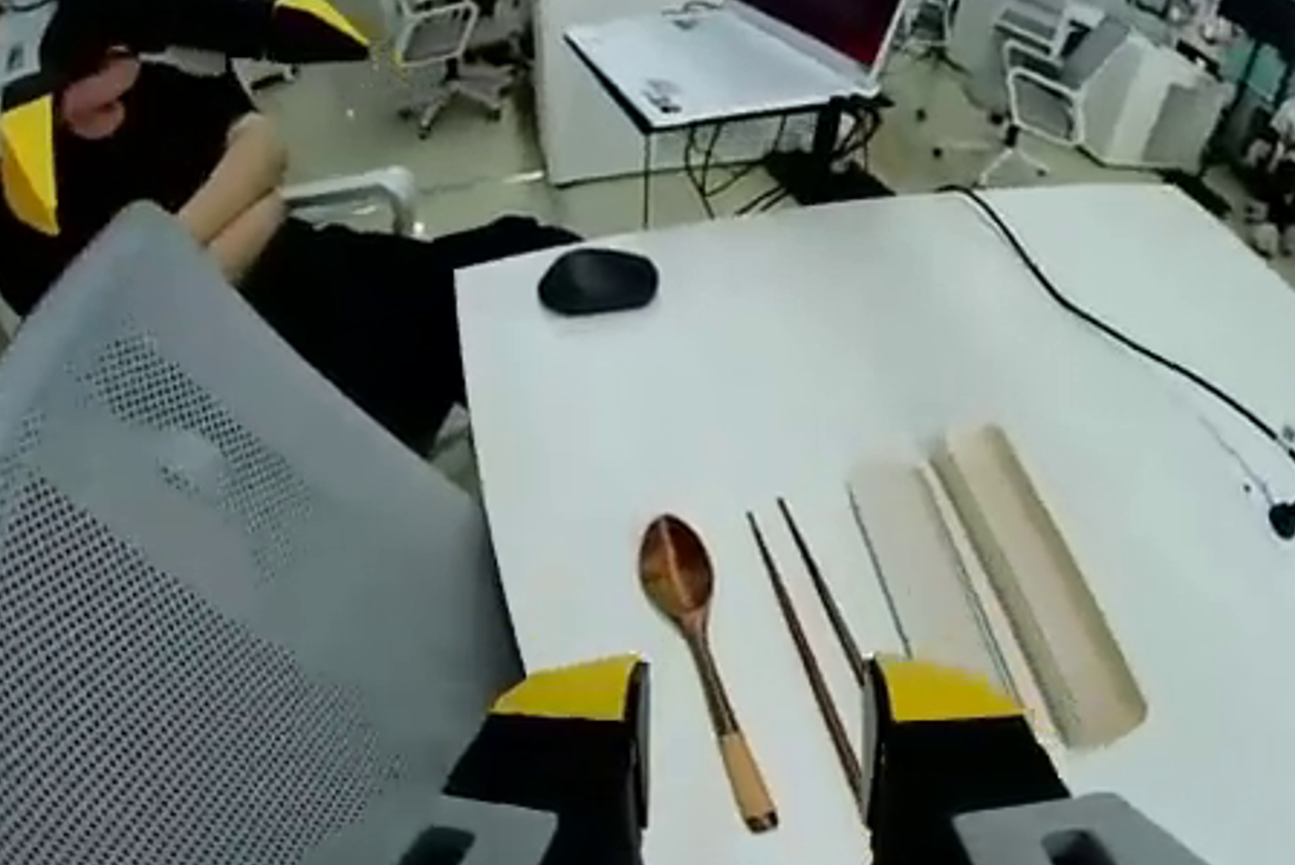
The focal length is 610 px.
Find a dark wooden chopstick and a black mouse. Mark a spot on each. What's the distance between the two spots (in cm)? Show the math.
Dark wooden chopstick: at (822, 698), depth ≈ 29.3 cm
Black mouse: at (591, 279), depth ≈ 47.6 cm
Gap in the image plane ≈ 30.0 cm
Depth gap = 47.6 - 29.3 = 18.3 cm
Distance = √(gap in the image plane² + depth gap²) = √(30.0² + 18.3²) = 35.1 cm
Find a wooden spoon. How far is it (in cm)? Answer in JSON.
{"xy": [674, 565], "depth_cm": 32.5}
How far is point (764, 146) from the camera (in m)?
2.237
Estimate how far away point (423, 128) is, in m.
2.401
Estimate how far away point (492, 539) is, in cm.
33.9
